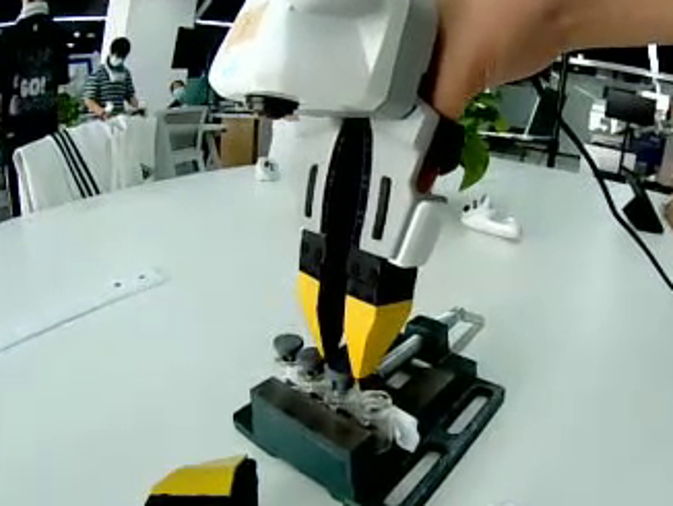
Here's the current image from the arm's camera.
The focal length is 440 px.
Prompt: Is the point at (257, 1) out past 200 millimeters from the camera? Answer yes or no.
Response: no

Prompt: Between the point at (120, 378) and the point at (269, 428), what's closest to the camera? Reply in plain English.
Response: It looks like the point at (269, 428) is nearer.

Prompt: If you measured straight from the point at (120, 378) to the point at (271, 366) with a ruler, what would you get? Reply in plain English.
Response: ~121 millimeters

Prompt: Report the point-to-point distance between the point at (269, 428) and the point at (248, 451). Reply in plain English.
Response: approx 27 millimeters

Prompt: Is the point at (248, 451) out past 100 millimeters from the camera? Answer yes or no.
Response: yes

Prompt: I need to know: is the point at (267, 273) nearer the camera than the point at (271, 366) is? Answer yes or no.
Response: no

